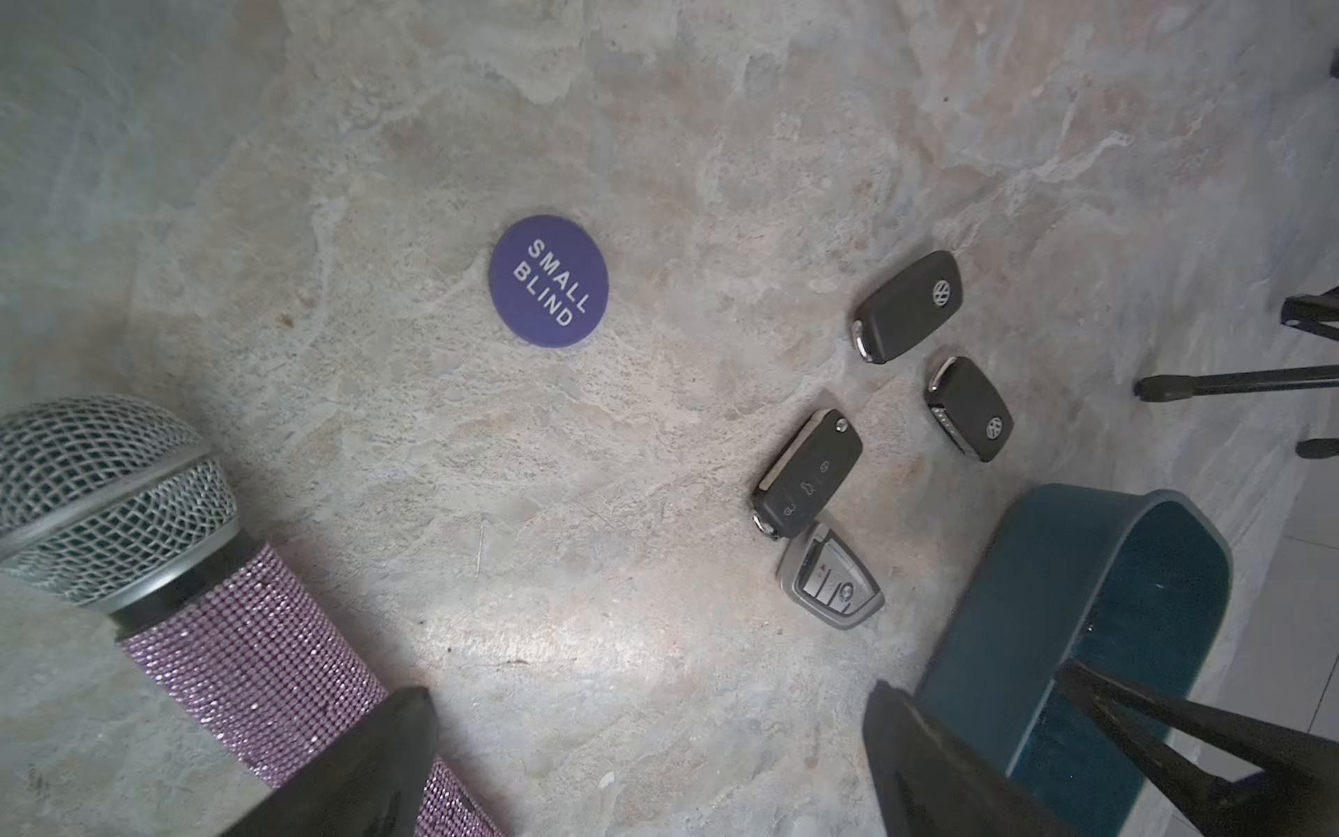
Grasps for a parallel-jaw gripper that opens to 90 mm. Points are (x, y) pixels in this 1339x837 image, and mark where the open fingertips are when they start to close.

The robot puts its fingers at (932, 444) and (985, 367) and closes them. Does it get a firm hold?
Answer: Yes

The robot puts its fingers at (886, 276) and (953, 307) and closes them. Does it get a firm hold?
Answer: No

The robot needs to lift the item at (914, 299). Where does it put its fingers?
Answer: [[882, 255], [910, 360]]

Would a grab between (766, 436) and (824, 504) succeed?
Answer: Yes

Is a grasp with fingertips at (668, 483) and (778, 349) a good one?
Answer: No

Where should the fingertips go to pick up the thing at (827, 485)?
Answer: [[752, 542], [843, 406]]

